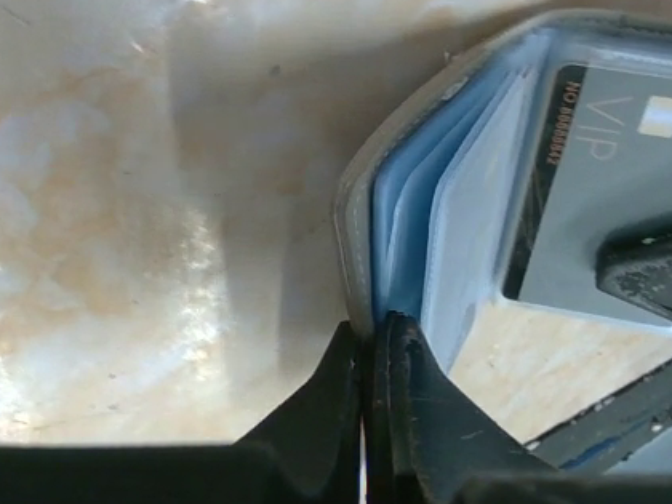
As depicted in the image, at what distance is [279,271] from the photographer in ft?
0.549

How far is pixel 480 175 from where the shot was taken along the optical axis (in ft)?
0.503

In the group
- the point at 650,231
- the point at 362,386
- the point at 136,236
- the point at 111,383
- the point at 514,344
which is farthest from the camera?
the point at 514,344

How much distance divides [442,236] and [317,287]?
0.154 feet

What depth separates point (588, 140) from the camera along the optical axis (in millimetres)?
166

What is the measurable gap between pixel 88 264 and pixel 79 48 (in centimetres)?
4.4

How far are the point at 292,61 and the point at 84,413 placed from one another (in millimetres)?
93

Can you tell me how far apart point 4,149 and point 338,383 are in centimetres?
6.4

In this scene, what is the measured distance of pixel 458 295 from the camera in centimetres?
17.5

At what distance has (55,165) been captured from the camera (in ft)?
0.389

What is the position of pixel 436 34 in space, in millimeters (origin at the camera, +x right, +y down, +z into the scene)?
(21, -46, 145)

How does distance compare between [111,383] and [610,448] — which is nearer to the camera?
[111,383]

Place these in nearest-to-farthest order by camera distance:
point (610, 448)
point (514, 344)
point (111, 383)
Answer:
point (111, 383)
point (514, 344)
point (610, 448)

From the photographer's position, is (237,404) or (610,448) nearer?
(237,404)

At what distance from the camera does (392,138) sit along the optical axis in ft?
0.413

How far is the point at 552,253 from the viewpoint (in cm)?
19.4

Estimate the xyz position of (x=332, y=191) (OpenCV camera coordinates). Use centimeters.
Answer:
(-0.1, -1.4, 15.9)

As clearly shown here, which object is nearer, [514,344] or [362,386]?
[362,386]

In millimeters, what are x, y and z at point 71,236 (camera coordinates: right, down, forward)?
(-48, -3, 129)

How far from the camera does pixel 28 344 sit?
140 millimetres

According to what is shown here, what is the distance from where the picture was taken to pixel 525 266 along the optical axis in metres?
0.198

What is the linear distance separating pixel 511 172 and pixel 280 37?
7.5cm
